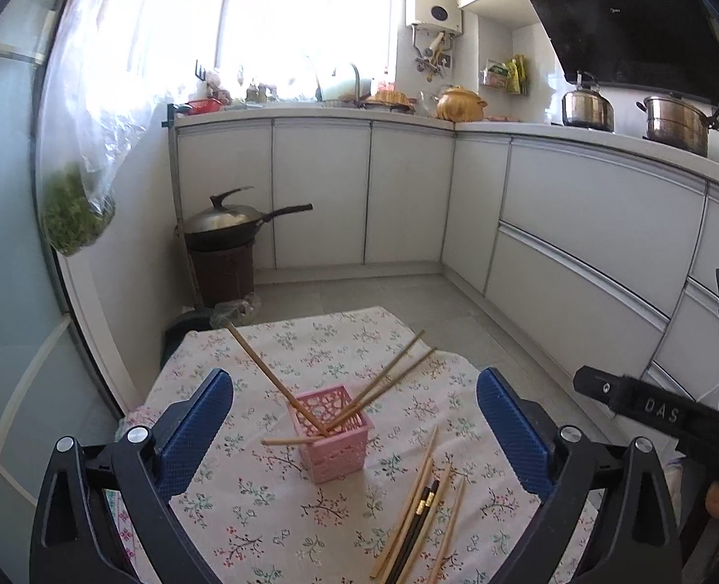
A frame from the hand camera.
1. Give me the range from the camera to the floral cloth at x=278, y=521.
approximately 10.4 inches
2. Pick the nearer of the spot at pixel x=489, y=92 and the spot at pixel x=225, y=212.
the spot at pixel x=225, y=212
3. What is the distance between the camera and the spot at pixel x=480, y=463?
approximately 13.5 inches
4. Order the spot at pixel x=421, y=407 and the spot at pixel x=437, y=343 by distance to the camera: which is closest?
the spot at pixel x=421, y=407
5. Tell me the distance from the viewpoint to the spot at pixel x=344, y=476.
approximately 13.0 inches
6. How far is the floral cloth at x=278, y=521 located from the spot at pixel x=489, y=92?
approximately 77.0 inches
